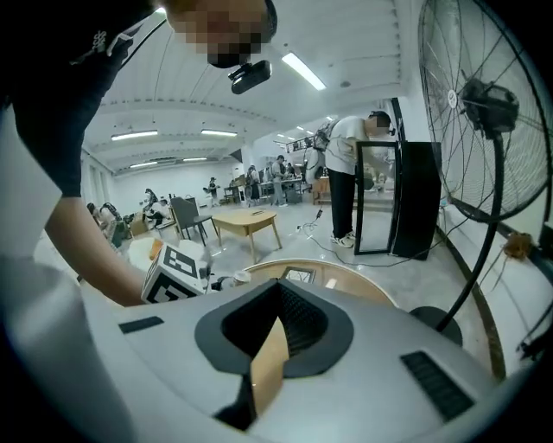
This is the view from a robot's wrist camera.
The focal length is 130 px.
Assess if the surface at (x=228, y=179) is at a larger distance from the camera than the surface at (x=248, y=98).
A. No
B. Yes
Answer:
B. Yes
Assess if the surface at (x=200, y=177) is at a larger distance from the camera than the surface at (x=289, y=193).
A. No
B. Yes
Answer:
B. Yes
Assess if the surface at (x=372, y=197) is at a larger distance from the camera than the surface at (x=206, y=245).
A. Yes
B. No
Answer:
B. No
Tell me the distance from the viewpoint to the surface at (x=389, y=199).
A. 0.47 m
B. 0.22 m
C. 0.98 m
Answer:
C. 0.98 m
